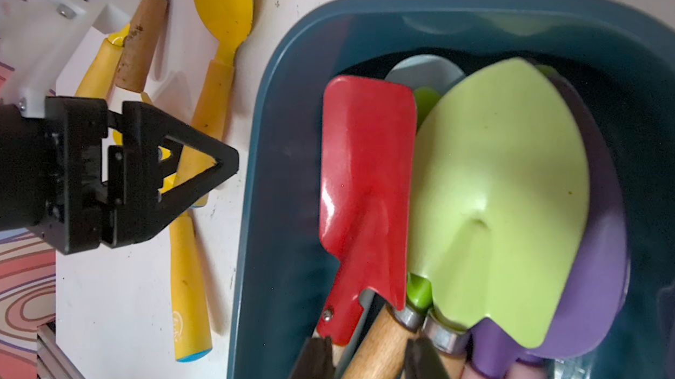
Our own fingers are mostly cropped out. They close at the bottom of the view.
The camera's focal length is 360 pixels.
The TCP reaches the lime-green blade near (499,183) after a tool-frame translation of 4.4 cm right, 1.9 cm up and 5.3 cm forward.
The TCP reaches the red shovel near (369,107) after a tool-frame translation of 0.4 cm left, 3.4 cm up and 8.8 cm forward.
